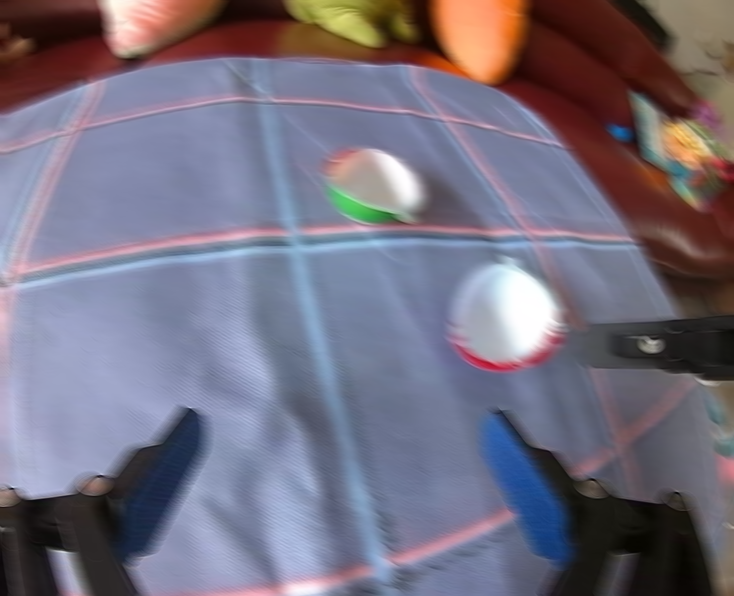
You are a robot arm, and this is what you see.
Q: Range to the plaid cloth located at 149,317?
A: about 0.136 metres
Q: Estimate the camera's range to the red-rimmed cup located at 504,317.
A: about 0.168 metres
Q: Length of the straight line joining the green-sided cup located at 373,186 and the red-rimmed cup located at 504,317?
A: about 0.099 metres
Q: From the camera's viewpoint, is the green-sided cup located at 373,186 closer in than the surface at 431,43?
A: yes
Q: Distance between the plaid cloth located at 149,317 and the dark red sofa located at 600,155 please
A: about 0.846 metres
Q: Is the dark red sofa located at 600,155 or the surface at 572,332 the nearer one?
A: the surface at 572,332
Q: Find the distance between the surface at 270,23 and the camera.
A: about 0.512 metres
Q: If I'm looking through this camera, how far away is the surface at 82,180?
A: about 0.165 metres
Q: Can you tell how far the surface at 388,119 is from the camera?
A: about 0.277 metres
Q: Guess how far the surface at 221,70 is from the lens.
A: about 0.261 metres
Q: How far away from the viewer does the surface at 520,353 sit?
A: about 0.157 metres
